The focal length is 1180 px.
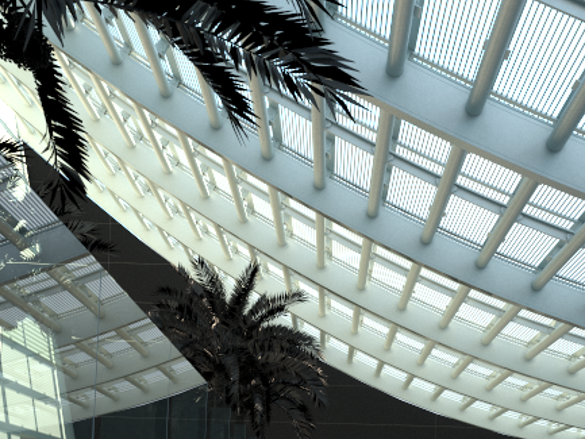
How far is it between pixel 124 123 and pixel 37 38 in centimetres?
1675

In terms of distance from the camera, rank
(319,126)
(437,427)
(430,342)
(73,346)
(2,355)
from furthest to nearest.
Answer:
(437,427) → (430,342) → (319,126) → (73,346) → (2,355)

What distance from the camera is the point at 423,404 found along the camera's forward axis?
36.3 meters

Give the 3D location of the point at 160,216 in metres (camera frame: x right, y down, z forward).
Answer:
(-3.48, -0.03, 31.67)

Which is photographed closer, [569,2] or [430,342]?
[569,2]

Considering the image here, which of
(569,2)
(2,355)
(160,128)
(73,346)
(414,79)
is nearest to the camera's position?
(2,355)

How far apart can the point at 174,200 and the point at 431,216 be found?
12.4 meters

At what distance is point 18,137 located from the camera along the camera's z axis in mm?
38744

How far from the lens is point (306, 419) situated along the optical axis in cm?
3407

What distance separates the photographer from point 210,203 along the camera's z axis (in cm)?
2542

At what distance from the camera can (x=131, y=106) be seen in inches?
898

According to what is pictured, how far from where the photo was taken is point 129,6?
8564 mm

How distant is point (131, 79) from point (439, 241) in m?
5.59

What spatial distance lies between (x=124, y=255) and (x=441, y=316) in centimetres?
1600

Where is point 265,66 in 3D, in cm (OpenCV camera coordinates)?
(-18, -106, 864)

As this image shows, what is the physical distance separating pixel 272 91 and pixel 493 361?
10.3m

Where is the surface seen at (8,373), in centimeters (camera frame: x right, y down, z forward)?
(-110, 60, 461)

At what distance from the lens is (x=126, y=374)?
7.22 meters

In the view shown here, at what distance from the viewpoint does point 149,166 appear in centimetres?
2564

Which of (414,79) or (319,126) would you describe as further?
(319,126)

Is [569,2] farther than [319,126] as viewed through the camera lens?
No

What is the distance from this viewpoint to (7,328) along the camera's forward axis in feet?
15.1

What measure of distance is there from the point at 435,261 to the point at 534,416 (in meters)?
13.0
